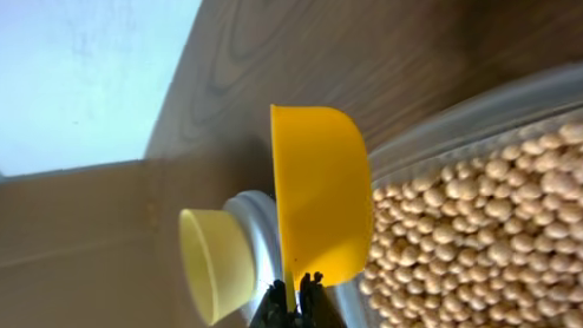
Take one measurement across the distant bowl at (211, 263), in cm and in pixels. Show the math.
Real size: about 10.1 cm
Edges: (205, 210), (231, 313)
Size in pixels = sqrt((231 - 205)^2 + (313 - 210)^2) = 106 px
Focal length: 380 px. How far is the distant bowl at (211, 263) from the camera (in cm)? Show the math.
Depth = focal length * real size / size in pixels = 380 * 10.1 / 106 = 36.2 cm
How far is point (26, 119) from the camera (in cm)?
71.5
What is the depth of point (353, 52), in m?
0.258
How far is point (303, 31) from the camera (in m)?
0.305
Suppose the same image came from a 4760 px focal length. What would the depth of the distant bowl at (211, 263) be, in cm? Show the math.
Depth = focal length * real size / size in pixels = 4760 * 10.1 / 106 = 453.5 cm
